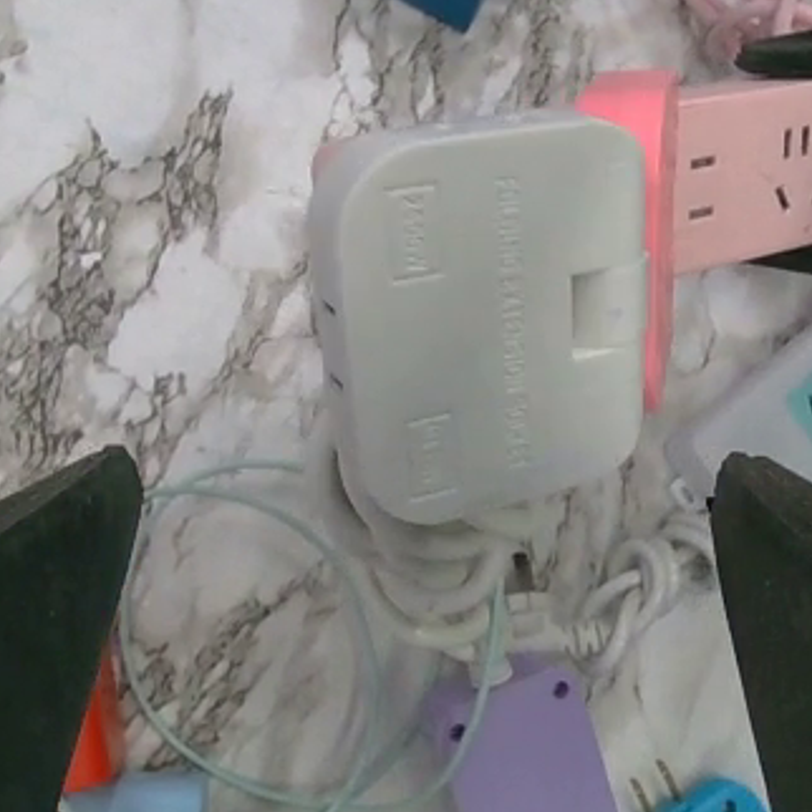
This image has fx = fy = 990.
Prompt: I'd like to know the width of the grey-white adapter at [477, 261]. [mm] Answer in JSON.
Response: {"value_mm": 56}

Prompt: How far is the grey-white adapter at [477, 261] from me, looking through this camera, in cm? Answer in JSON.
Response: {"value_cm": 15.4}

